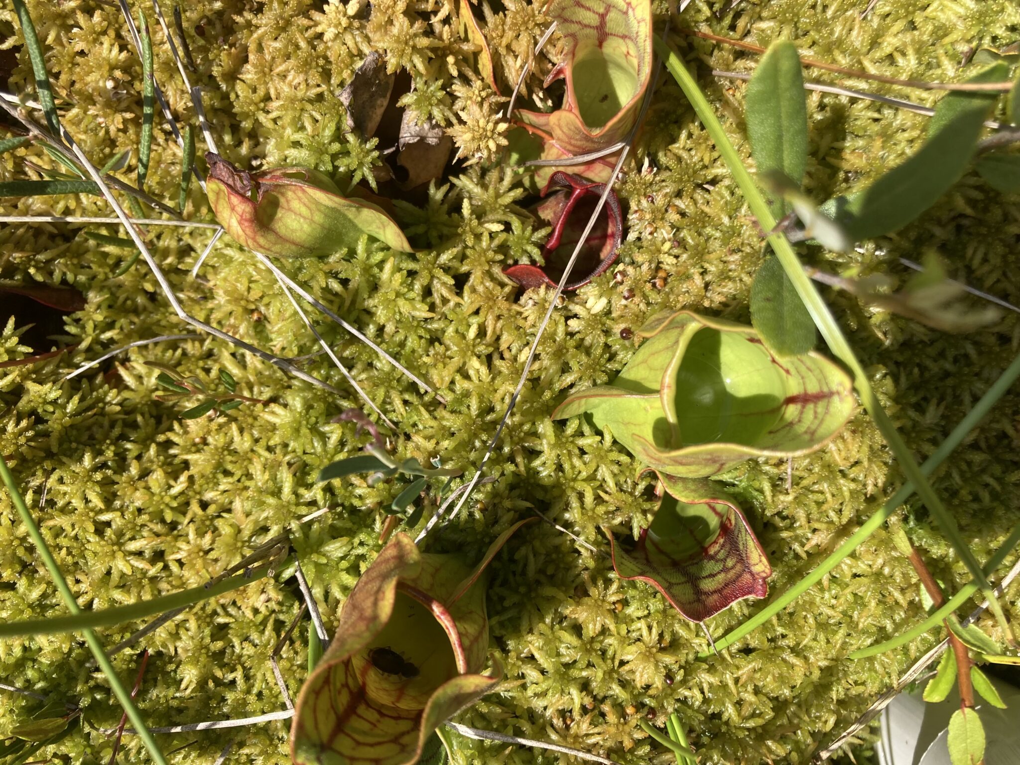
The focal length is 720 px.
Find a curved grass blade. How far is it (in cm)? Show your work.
Location: (830, 323)
Opposite edges: (655, 38), (1010, 633)
Apparent size = √((1010 - 655)² + (633 - 38)²) = 693 px
True size ≈ 14.4 cm
Distance from the camera = focal length × true size / apparent size = 720 × 14.4 / 693 = 15.0 cm
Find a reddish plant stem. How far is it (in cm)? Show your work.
Location: (953, 638)
Opposite edges: (912, 546), (973, 707)
Apparent size = √((973 - 912)² + (707 - 546)²) = 172 px
True size ≈ 4.7 cm
Distance from the camera = focal length × true size / apparent size = 720 × 4.7 / 172 = 19.7 cm
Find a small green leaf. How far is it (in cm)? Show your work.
Location: (923, 165)
Opposite edges: (854, 239), (1007, 67)
Apparent size = √((1007 - 854)² + (239 - 67)²) = 230 px
True size ≈ 4.4 cm
Distance from the camera = focal length × true size / apparent size = 720 × 4.4 / 230 = 13.8 cm
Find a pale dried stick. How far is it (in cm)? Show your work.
Location: (345, 323)
Opposite edges: (253, 252), (445, 403)
Apparent size = √((445 - 253)² + (403 - 252)²) = 244 px
True size ≈ 6.9 cm
Distance from the camera = focal length × true size / apparent size = 720 × 6.9 / 244 = 20.4 cm
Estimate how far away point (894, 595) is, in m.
0.212
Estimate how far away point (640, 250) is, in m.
0.214
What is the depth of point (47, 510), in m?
0.213
